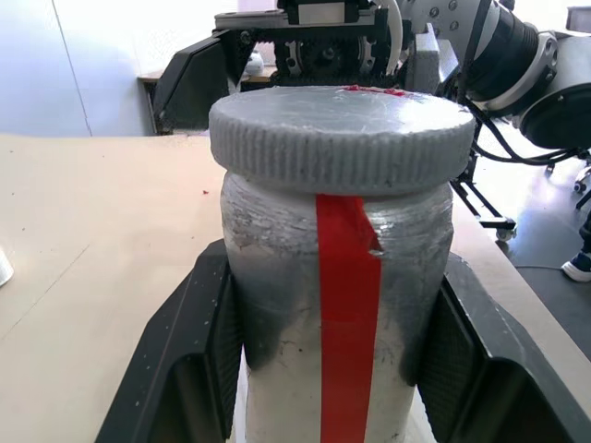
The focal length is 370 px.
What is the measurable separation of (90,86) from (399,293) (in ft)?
3.487

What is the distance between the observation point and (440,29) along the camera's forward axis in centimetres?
19.9

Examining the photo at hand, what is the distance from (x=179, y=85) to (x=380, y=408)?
10.4cm

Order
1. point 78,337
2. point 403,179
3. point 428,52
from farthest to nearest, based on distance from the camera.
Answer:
point 78,337 → point 428,52 → point 403,179

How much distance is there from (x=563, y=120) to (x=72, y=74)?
98.0 centimetres

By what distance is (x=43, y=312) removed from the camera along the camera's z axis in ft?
0.893

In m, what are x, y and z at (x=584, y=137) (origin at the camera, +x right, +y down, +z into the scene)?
(0.217, -0.063, 0.267)

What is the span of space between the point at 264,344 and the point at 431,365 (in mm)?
34

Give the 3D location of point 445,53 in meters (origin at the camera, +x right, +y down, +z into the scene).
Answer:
(0.048, -0.054, 0.114)

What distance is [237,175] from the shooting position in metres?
0.064

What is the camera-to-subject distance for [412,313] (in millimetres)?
66

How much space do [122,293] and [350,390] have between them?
0.265m

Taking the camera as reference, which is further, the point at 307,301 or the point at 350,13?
the point at 350,13

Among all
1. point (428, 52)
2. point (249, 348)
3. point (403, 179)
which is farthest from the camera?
point (428, 52)

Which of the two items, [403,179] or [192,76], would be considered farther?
[192,76]

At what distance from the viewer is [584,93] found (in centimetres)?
24.5

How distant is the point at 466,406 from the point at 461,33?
207mm

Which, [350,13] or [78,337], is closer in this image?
[350,13]

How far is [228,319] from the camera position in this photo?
0.228 feet

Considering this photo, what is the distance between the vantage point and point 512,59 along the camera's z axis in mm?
234

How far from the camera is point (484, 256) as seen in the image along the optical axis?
1.049ft

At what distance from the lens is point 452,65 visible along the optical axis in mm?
112

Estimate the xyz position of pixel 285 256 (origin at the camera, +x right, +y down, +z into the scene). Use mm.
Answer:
(-2, 6, 60)
